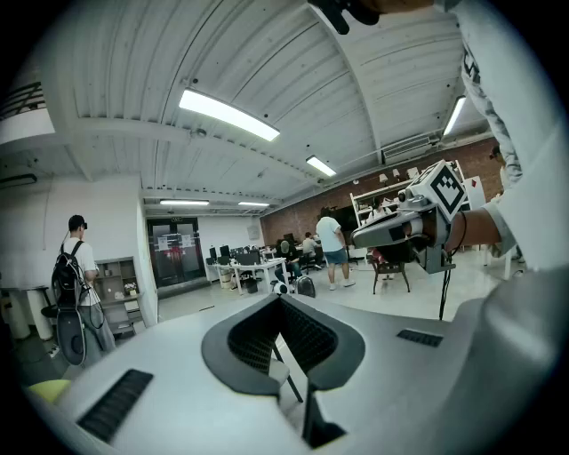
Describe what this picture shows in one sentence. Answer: A fisheye view over a grey gripper with black fingers shows a large, bright room with several people, desks and shelves, while an arm at the right is next to a device bearing a black-and-white square marker.
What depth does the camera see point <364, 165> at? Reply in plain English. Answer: It's about 358 cm away.
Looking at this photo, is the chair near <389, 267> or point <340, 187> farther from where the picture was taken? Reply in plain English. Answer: Point <340, 187> is the more distant one.
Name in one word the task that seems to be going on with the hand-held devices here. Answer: Demonstration
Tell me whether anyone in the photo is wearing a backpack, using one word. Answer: Yes
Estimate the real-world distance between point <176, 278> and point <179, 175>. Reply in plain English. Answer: The distance is about 360 cm.
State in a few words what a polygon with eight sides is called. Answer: An octagon
